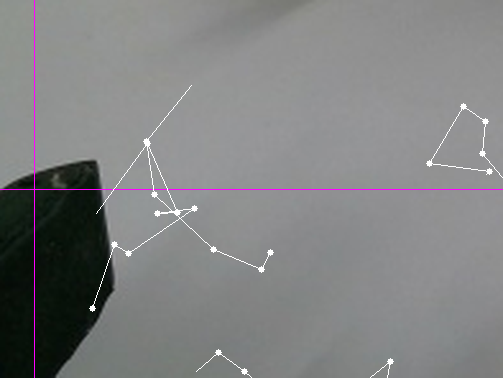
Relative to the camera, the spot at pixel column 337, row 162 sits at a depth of 18.5 centimetres.
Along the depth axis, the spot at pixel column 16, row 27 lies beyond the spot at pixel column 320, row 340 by 9.1 centimetres.
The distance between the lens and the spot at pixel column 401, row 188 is 17.7 centimetres.
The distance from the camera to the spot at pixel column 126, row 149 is 19.3 centimetres.
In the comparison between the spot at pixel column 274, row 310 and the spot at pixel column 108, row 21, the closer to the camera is the spot at pixel column 274, row 310.
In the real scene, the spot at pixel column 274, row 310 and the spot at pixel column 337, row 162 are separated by 5.7 centimetres, point to point.
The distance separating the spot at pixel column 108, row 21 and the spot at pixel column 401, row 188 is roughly 14.1 centimetres.
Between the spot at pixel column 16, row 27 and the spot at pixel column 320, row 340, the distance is 17.8 centimetres.
